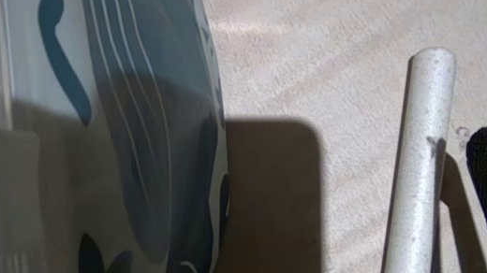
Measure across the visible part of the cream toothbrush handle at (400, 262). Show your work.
Actual size ~ 1.3 cm
Opposite edges: (382, 260), (433, 266)
Apparent size = sqrt((433 - 382)**2 + (266 - 260)**2) = 51 px
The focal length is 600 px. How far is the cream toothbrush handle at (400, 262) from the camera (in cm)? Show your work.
Depth = focal length * actual size / apparent size = 600 * 1.3 / 51 = 15.3 cm
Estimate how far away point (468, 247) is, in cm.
15.2
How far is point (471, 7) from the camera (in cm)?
15.7
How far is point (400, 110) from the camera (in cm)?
15.5
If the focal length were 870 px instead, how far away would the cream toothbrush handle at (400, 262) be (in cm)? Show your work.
Depth = focal length * actual size / apparent size = 870 * 1.3 / 51 = 22.2 cm
